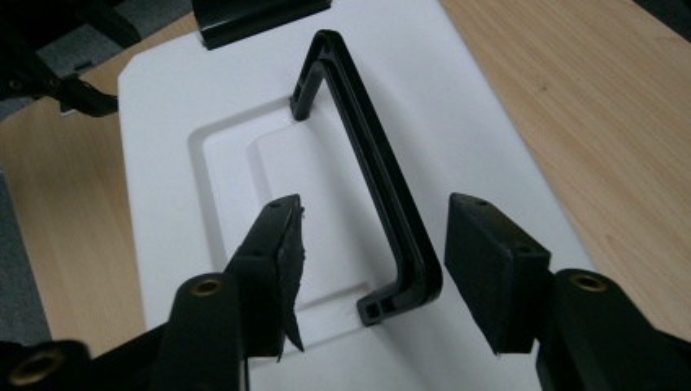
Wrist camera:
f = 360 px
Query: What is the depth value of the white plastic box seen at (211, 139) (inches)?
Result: about 7.0 inches
